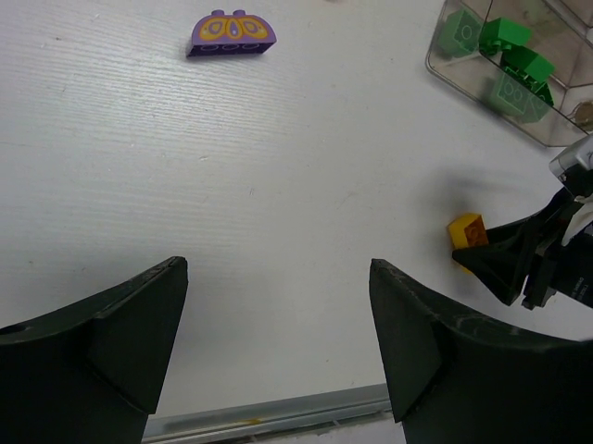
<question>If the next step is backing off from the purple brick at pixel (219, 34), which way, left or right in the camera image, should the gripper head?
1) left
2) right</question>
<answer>2)</answer>
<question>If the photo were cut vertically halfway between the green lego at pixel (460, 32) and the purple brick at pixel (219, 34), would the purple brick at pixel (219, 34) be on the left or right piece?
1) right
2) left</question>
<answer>2)</answer>
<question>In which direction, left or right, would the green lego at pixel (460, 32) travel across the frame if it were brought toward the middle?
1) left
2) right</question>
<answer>1)</answer>
